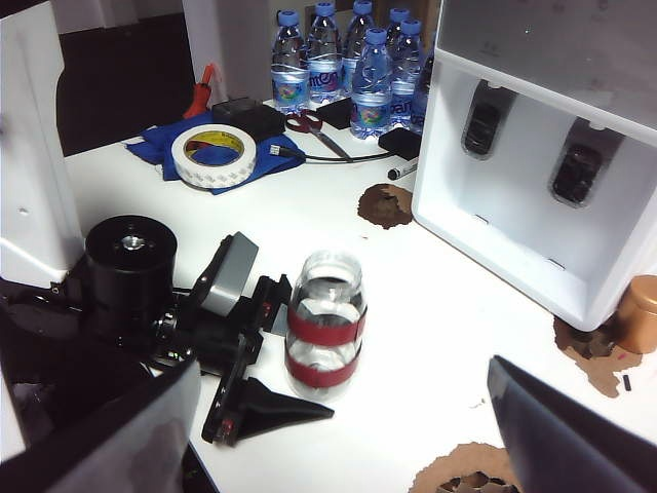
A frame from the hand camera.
How far from the camera would you say the spot at [263, 312] is?
Options: 634 millimeters | 402 millimeters
Answer:
402 millimeters
I'd like to know how much farther the spot at [199, 236] is than the spot at [625, 153] from where the camera is.
Options: 898 millimeters | 196 millimeters | 420 millimeters
Answer:
196 millimeters
camera to the spot at [338, 86] distance pls
Options: 1816 millimeters | 901 millimeters | 447 millimeters
Answer:
901 millimeters
The spot at [528, 54] — depth?
Options: 393 millimeters | 863 millimeters
Answer:
393 millimeters
Between the spot at [132, 295] and the spot at [237, 16], how far is it?
Options: 1942 millimeters | 927 millimeters
Answer:
1942 millimeters
Distance of the spot at [237, 16] from the lens?
Options: 211 millimeters | 1985 millimeters | 445 millimeters | 940 millimeters
Answer:
1985 millimeters
What's the straight distance from the spot at [263, 312] over to the spot at [199, 236]?
Options: 125 millimeters | 69 millimeters | 226 millimeters
Answer:
226 millimeters
